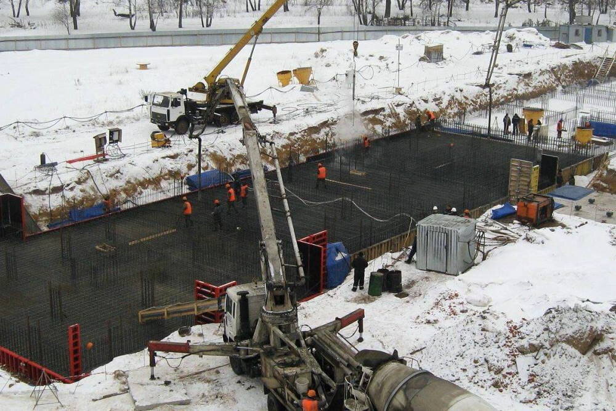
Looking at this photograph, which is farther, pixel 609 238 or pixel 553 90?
pixel 553 90

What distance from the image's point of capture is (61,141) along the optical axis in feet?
116

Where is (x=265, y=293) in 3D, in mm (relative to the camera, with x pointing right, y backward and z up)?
(-910, -16844, -1899)

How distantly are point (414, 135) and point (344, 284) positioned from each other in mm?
19199

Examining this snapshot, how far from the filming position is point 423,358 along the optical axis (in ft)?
59.5

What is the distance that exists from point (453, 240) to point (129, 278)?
9.76 meters

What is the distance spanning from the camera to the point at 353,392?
45.5 ft

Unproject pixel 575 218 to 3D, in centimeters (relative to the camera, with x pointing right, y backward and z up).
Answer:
(916, -2675, -44)

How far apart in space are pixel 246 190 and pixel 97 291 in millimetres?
8256

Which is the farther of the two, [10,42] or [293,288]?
[10,42]

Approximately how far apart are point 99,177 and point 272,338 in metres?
17.3

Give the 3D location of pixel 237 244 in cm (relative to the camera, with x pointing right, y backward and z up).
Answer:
(-239, -2652, -132)

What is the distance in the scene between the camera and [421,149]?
125 ft

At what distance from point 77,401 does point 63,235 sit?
11.6m

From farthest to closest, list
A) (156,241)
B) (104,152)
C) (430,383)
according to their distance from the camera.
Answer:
(104,152) > (156,241) > (430,383)

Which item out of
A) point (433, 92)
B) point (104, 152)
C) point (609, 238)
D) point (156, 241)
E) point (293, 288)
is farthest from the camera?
point (433, 92)

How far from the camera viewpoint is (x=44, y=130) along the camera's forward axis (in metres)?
36.8

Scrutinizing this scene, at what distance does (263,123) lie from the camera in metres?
40.2

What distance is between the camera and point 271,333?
52.9 ft

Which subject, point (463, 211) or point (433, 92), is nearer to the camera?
point (463, 211)

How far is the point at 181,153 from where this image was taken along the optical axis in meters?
34.0

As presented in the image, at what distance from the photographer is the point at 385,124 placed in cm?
4238

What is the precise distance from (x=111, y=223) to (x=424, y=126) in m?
19.2
